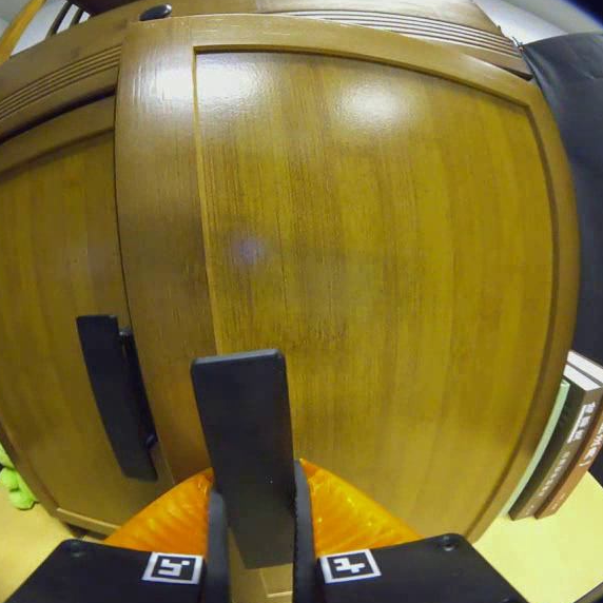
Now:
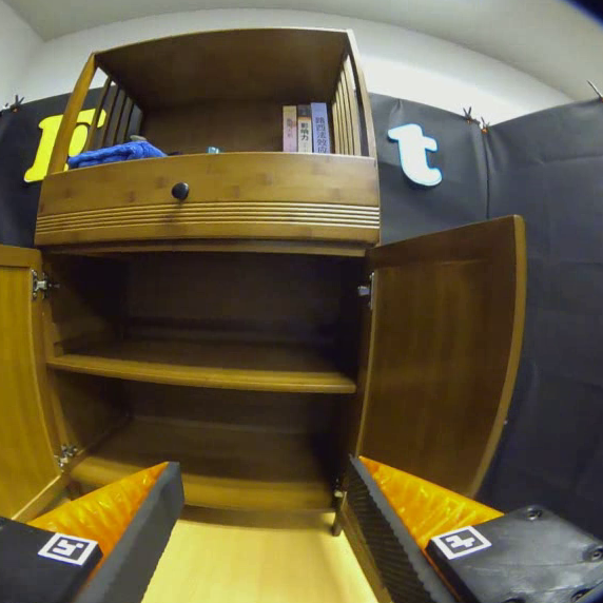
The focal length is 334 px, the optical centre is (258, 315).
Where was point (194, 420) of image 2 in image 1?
hidden
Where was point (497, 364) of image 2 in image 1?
moved
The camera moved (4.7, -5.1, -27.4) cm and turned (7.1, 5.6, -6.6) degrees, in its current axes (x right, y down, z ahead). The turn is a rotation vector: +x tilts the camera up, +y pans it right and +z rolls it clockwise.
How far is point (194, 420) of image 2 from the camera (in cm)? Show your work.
In image 1: hidden, so can't triangulate
Depth ≈ 90.3 cm
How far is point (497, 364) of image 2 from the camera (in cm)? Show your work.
In image 1: it moved, so can't triangulate
Depth ≈ 19.4 cm
